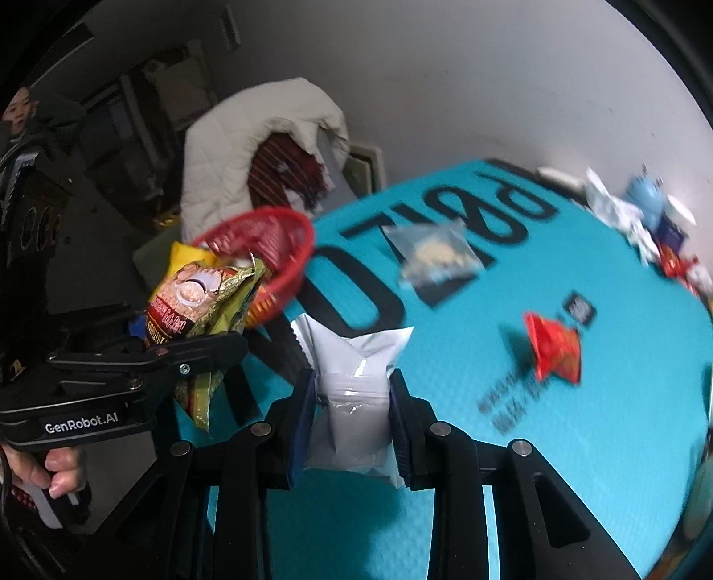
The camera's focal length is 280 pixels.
Q: What depth would a depth sensor at the camera report for the point at (x=204, y=443)? I need it in millimeters. A rough figure will do. Digits only.
A: 191
Q: Which is the more distant of the point at (x=551, y=268) and the point at (x=303, y=154)?
A: point at (x=303, y=154)
Q: Estimate depth: the point at (x=261, y=176). I need it in millimeters. A rough figure will do. Digits only.
A: 724
